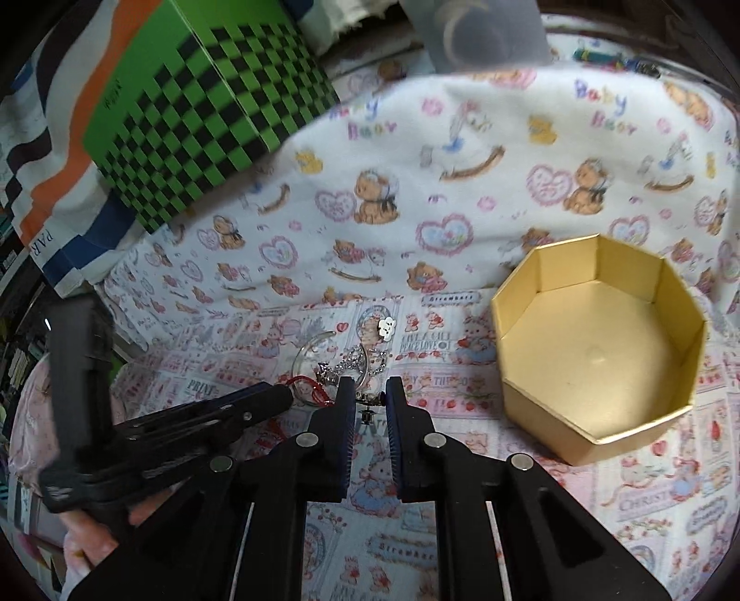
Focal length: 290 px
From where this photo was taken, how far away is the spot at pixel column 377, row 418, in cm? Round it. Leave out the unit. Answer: 16
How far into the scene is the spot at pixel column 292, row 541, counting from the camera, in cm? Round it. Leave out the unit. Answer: 4
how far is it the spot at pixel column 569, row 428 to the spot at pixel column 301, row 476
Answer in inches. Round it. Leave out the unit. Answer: 4
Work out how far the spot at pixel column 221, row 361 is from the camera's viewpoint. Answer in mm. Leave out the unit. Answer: 254
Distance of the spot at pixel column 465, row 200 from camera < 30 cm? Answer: Yes
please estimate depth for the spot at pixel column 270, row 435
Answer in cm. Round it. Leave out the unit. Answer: 18
